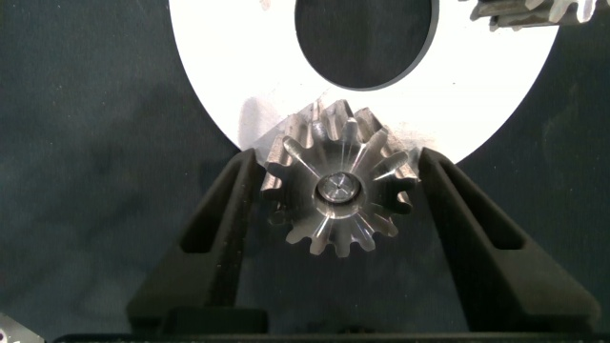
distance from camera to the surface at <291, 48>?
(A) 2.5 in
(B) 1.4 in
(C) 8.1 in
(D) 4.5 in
D

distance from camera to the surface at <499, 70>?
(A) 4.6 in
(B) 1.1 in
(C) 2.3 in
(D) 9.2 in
A

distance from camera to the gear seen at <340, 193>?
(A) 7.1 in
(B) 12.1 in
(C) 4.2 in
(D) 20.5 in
C

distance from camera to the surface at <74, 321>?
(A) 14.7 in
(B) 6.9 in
B

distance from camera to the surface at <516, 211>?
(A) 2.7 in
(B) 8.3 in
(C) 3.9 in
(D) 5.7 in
D

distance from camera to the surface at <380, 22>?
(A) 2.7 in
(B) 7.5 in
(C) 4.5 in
C

